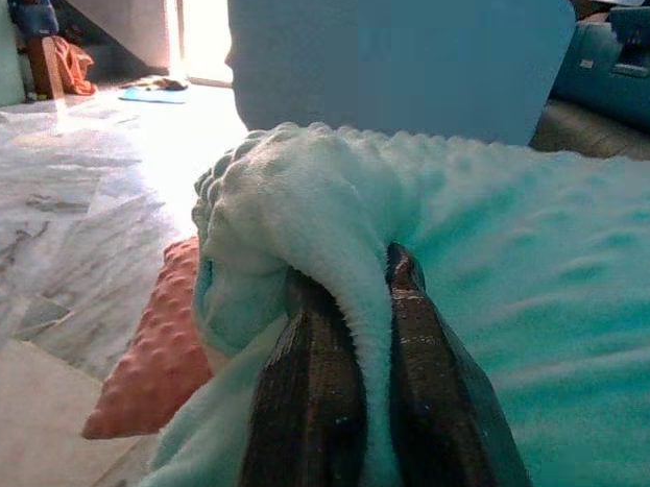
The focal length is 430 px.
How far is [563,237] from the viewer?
0.12 meters

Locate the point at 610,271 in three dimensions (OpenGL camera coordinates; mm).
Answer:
(75, -7, -110)

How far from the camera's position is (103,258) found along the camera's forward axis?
102.9 centimetres

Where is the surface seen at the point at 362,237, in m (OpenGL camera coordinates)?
(0.007, 0.001, -0.080)

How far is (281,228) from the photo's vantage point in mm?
80

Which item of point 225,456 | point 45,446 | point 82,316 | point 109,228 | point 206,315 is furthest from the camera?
point 109,228

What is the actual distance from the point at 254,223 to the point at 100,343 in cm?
84.2

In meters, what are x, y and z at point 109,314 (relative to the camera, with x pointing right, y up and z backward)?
(-0.441, -0.145, -0.867)

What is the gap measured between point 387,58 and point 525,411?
43.4 centimetres

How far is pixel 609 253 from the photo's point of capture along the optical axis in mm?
117

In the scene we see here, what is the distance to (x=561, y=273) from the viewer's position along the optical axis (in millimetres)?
112

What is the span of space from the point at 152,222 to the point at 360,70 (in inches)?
36.54

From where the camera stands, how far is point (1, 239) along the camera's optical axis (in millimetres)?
1054

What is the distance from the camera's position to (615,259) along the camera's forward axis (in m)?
0.12

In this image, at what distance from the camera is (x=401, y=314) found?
68 mm

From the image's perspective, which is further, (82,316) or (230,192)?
(82,316)

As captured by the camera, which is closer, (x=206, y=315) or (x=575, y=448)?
(x=575, y=448)

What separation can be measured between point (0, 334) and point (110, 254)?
0.30 m

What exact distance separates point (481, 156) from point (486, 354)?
0.11 meters

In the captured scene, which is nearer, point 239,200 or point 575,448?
point 575,448

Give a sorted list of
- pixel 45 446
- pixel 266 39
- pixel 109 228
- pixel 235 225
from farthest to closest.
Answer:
pixel 109 228 → pixel 45 446 → pixel 266 39 → pixel 235 225

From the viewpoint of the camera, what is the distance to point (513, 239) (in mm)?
124

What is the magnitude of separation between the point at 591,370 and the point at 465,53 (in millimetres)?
440
